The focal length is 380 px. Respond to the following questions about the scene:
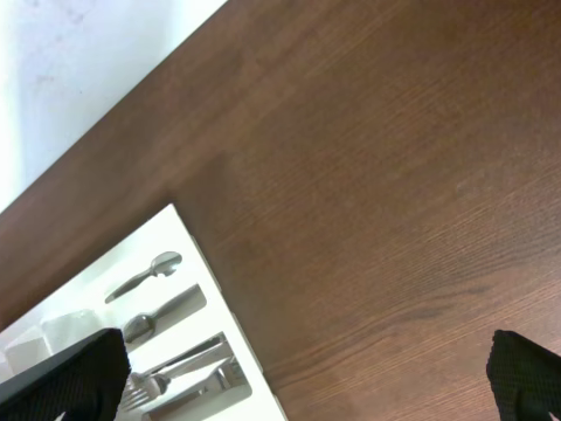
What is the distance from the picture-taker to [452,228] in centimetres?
35.4

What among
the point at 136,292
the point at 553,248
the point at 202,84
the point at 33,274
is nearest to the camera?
the point at 553,248

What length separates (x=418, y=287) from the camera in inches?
14.39

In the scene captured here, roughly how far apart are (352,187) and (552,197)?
0.182 m

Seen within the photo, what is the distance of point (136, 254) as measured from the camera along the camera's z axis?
44.6cm

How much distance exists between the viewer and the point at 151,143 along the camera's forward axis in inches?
19.49

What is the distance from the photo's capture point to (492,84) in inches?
13.42

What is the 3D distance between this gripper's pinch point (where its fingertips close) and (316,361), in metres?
0.339

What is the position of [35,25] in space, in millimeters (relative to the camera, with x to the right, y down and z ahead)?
(-230, -175, 370)

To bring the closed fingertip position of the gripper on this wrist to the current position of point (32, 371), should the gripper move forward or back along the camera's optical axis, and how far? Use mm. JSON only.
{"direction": "back", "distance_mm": 21}

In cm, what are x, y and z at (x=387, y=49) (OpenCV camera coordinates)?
(11.0, -16.4, 37.9)

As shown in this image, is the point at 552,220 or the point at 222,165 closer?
the point at 552,220

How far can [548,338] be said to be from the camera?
0.321m

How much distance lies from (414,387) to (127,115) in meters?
0.471

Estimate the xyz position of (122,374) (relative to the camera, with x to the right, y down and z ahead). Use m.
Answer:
(-0.039, 0.041, 0.097)

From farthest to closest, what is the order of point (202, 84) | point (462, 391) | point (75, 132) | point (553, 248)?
1. point (75, 132)
2. point (202, 84)
3. point (462, 391)
4. point (553, 248)

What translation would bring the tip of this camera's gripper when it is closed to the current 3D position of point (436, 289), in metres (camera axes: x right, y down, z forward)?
(0.146, 0.042, 0.264)

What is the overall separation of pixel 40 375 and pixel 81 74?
0.460m

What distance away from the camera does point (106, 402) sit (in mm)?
89

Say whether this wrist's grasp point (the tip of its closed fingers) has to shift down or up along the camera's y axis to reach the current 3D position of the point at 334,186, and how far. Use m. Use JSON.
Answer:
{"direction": "up", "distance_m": 0.060}

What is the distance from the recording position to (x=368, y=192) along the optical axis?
386 millimetres

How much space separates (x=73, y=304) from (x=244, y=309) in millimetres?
233

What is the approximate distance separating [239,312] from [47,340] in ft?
0.883

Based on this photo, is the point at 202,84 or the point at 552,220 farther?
the point at 202,84

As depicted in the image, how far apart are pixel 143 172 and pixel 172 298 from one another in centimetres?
16.5

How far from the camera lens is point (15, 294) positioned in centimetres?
59.3

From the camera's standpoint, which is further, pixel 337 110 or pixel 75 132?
pixel 75 132
